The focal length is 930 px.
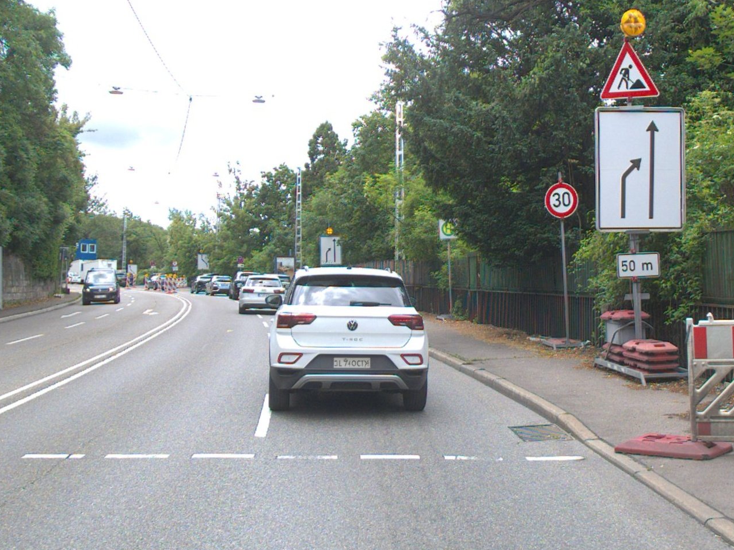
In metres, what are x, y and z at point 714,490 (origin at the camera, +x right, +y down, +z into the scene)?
(2.39, 1.41, 6.28)

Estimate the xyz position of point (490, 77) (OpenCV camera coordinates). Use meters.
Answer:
(2.30, -3.48, 17.11)

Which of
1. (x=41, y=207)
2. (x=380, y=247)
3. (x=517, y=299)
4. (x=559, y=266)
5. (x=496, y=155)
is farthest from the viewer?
(x=380, y=247)

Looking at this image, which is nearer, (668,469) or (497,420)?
(668,469)

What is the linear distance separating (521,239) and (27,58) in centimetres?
2338

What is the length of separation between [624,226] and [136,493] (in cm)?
816

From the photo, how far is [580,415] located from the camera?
932cm

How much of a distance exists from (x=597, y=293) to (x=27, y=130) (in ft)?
100.0

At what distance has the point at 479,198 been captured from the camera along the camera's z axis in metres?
20.0

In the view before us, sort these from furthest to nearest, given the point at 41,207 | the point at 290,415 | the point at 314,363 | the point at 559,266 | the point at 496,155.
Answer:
the point at 41,207 > the point at 559,266 > the point at 496,155 > the point at 290,415 > the point at 314,363

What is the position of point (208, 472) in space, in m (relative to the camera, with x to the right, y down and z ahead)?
(-1.21, 1.44, 7.17)

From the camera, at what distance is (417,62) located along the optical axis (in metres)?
19.7

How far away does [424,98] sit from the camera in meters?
19.0

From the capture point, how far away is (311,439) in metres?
8.58

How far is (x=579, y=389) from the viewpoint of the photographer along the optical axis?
37.0ft

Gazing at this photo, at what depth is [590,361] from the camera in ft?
47.1

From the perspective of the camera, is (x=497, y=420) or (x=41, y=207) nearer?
(x=497, y=420)

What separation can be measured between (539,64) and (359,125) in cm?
3227

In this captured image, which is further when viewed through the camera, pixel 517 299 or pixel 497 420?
pixel 517 299

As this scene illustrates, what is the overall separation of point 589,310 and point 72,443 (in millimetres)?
10677

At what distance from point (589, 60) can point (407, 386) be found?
9636 mm

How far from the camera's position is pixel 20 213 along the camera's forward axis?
37226 millimetres

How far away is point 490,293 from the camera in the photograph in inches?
971
